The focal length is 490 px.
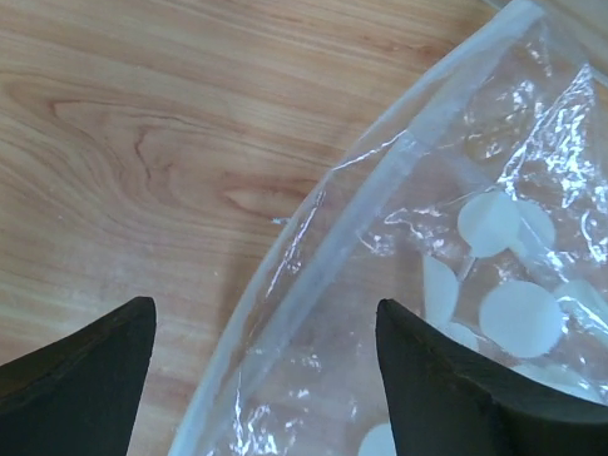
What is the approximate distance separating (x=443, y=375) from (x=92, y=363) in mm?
68

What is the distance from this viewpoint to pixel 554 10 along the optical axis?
20.5cm

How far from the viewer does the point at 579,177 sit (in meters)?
0.196

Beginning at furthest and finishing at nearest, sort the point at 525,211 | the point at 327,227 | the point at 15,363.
the point at 327,227
the point at 525,211
the point at 15,363

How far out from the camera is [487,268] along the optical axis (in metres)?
0.197

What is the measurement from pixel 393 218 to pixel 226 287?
0.262 feet

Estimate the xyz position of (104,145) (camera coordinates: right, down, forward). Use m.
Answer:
(-0.087, -0.036, 0.210)

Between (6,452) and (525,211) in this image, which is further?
(525,211)

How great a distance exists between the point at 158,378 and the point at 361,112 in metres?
0.148

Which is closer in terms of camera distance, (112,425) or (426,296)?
(112,425)

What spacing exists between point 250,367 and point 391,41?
15.8 cm

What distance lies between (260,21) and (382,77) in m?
0.060

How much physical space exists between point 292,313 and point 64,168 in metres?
0.118

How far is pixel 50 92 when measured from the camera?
0.209 meters

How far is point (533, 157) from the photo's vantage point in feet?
0.638

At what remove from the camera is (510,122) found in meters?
0.207

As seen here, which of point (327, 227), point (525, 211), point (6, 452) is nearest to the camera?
point (6, 452)

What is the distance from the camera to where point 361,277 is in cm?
21.8

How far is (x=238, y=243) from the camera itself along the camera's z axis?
21.4 cm

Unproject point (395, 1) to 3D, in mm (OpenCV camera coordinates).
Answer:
(41, -101, 223)

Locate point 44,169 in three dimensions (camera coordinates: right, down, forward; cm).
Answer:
(-11.3, -2.5, 20.8)

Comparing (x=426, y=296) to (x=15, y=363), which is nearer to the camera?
(x=15, y=363)

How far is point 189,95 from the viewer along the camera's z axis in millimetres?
214
